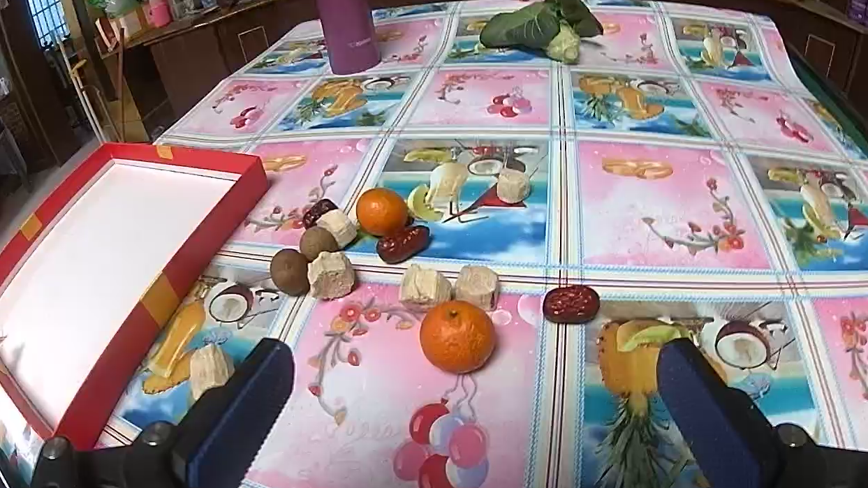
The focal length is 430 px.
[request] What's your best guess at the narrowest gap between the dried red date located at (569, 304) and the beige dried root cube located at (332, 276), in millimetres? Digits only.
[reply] 100
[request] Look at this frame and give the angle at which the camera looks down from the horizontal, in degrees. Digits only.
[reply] 44
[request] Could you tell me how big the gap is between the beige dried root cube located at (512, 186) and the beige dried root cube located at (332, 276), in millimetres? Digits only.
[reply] 104
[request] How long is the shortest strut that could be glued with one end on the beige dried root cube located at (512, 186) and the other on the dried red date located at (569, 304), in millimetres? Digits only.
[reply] 84
